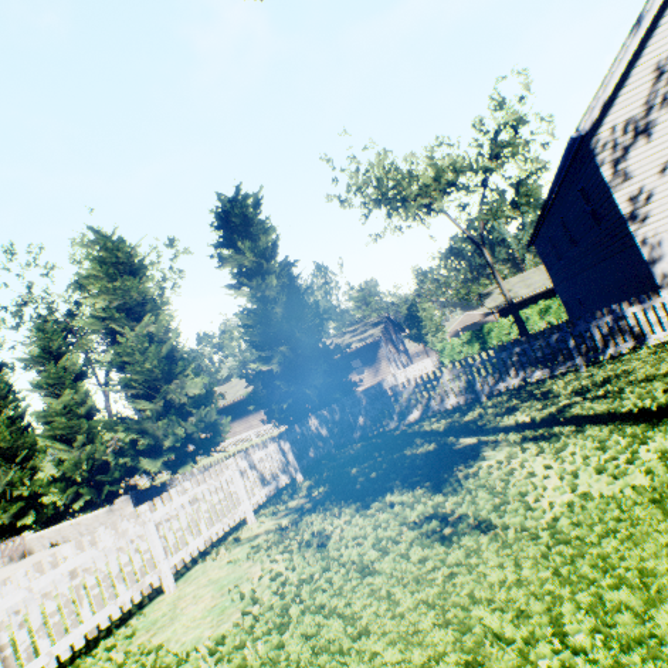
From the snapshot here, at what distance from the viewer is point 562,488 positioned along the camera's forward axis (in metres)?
5.28

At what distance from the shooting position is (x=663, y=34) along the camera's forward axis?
12.6 metres

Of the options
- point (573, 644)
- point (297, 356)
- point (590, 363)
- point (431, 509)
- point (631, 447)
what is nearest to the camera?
point (573, 644)

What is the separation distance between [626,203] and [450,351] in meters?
26.2

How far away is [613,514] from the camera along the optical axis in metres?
4.31

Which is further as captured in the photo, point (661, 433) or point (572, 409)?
point (572, 409)

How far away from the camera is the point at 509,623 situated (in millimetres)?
3296

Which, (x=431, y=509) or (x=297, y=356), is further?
(x=297, y=356)

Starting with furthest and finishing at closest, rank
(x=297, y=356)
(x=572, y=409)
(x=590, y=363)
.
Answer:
(x=297, y=356) → (x=590, y=363) → (x=572, y=409)

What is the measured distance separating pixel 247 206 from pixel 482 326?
80.1 feet

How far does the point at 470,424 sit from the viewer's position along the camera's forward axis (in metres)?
10.7

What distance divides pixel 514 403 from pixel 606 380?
2025 millimetres

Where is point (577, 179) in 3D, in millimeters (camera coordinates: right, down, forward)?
(7930, -5053, 15485)

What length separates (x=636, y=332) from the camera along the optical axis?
11902mm

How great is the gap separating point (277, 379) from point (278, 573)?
12265 millimetres

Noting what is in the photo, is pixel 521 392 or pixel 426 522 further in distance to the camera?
pixel 521 392

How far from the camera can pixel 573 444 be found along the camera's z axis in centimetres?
671

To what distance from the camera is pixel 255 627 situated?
4823 mm

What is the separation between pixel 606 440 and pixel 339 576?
405 centimetres

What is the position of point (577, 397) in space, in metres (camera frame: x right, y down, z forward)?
(4.94, 1.31, 9.57)

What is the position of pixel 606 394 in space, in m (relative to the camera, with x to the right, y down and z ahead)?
(4.99, 1.14, 8.70)

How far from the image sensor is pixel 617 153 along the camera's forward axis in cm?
1300

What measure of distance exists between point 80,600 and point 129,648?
3.46ft
